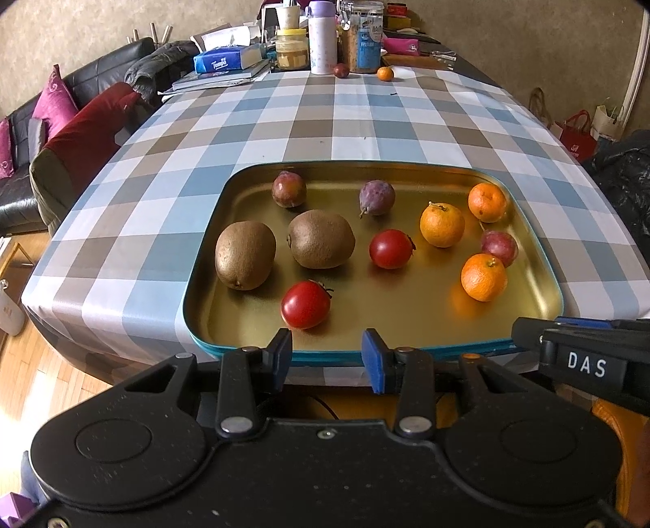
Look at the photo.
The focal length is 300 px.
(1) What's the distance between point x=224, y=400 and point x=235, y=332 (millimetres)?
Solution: 172 millimeters
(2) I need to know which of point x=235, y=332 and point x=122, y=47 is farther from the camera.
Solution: point x=122, y=47
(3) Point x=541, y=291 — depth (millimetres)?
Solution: 230 millimeters
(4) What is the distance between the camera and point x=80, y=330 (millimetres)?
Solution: 250 millimeters
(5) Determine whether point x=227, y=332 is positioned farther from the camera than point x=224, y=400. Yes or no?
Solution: yes
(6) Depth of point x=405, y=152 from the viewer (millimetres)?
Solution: 387 millimeters
